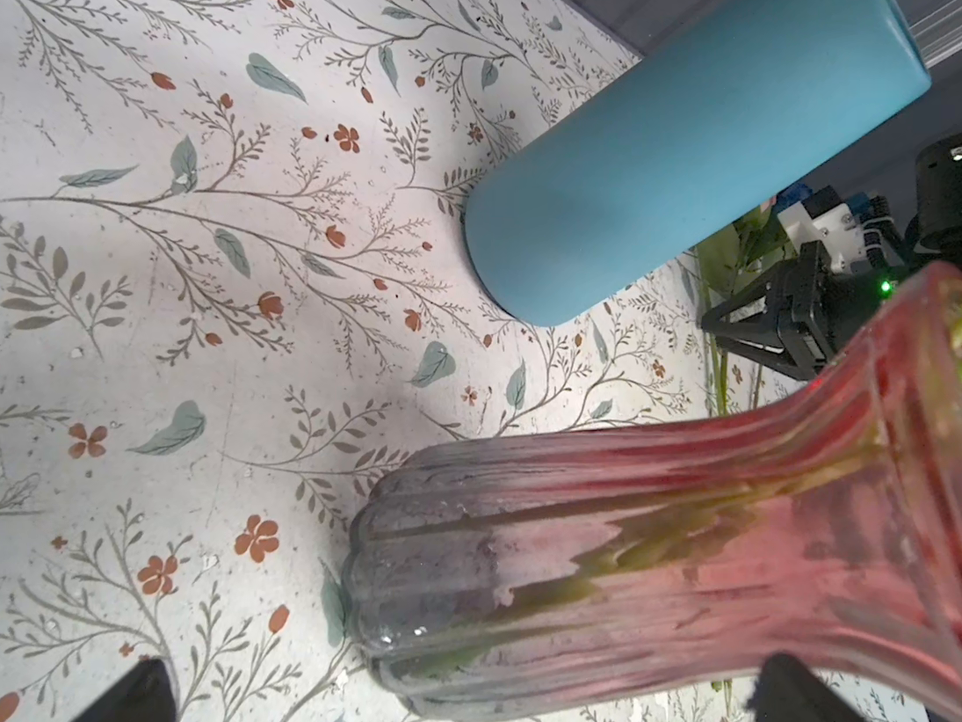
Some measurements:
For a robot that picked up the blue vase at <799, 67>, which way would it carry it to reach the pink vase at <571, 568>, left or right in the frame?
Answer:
Left
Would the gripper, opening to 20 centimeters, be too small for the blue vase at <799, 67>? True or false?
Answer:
False
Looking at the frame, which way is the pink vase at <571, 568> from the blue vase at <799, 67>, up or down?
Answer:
Down
